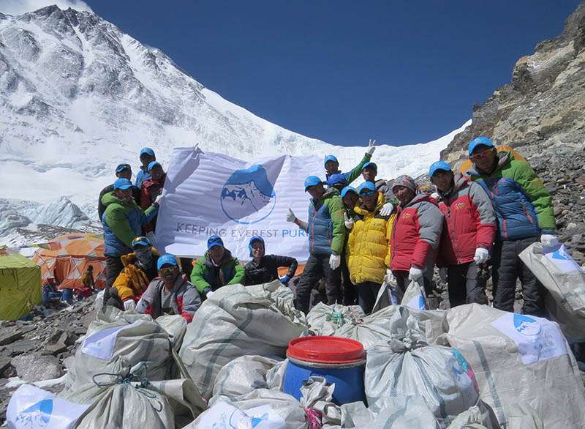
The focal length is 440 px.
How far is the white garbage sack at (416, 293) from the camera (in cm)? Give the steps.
Edge pixels: (414, 281), (414, 309)
True size ≈ 21.3 cm
Size in the image = 309 − 281 = 28 px
Distance = focal length × true size ÷ size in the image = 440 × 21.3 ÷ 28 = 334.7 cm
